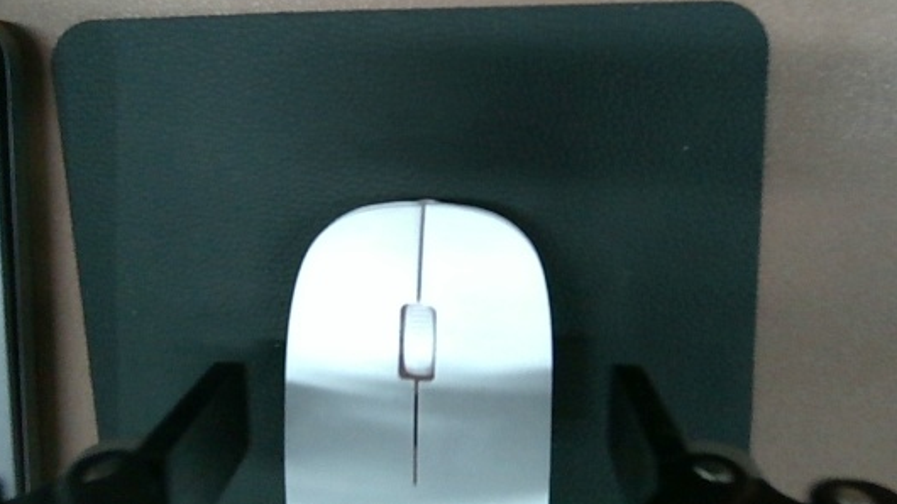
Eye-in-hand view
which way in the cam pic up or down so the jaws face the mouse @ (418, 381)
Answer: up
